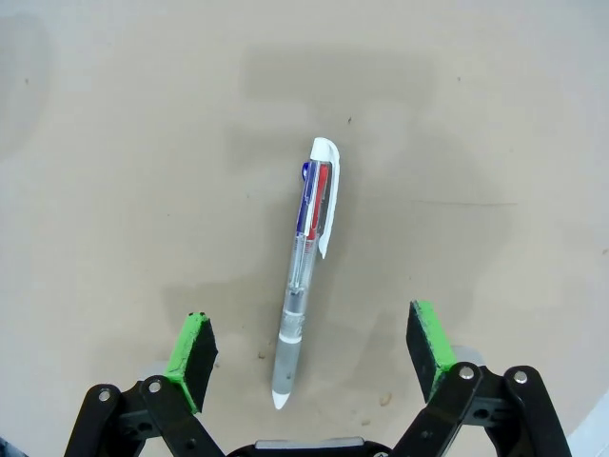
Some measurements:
The range from the camera to the surface at <532, 29> is 11.8 centimetres.
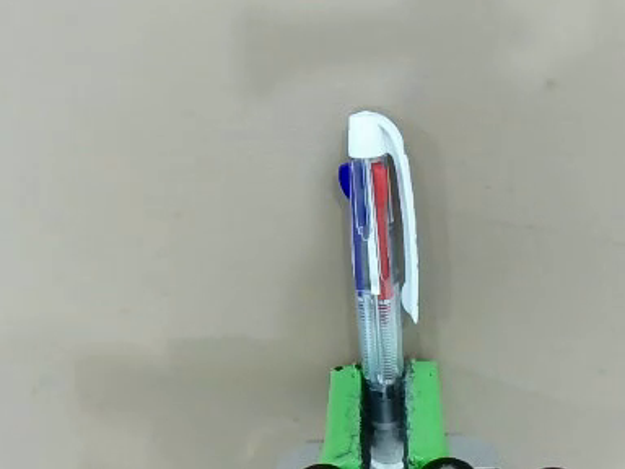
The range from the camera to the surface at <277, 199> is 13.4 centimetres.
